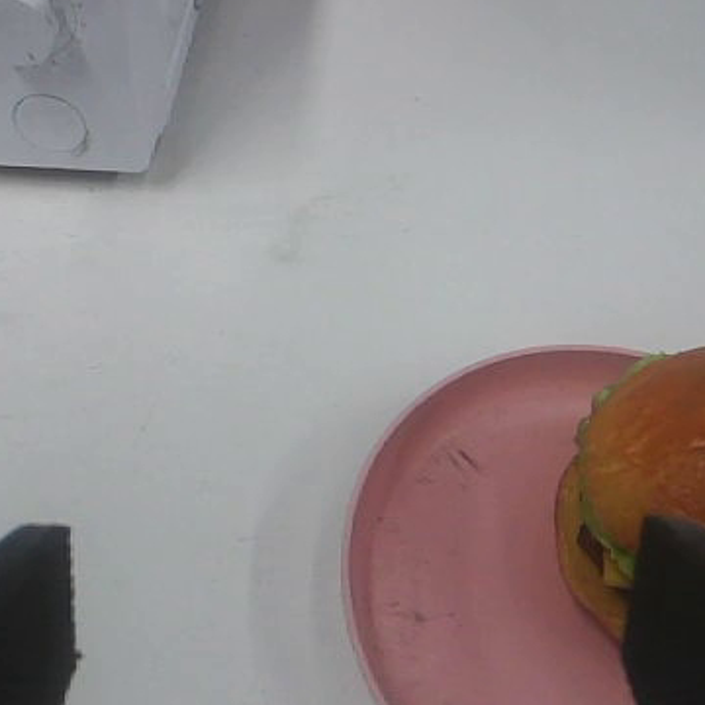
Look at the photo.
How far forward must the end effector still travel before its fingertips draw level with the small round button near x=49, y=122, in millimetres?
404

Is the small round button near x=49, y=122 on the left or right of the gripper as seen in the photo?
left

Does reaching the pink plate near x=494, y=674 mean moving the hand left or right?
right

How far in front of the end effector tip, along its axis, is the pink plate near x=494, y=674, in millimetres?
181

